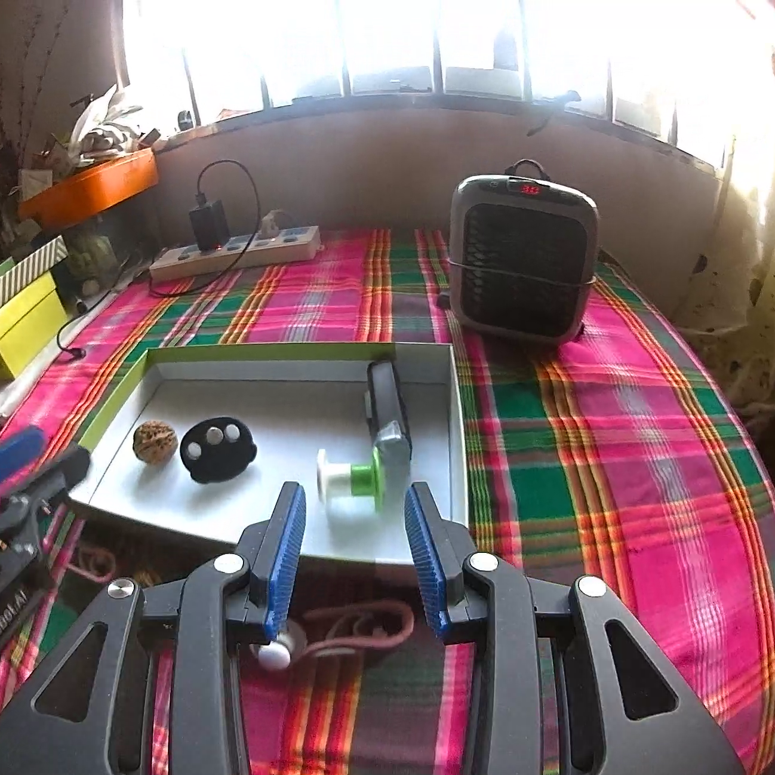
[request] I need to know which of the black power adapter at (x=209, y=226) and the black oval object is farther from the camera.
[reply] The black power adapter.
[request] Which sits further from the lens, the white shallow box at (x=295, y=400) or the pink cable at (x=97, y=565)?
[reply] The white shallow box.
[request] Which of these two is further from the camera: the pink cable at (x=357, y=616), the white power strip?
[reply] The white power strip.
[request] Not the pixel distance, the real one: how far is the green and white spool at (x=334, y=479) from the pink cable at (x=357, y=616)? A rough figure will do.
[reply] 0.07 meters.
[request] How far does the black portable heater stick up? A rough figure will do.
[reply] 0.13 meters.
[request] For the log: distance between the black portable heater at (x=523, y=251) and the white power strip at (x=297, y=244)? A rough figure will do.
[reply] 0.30 meters.
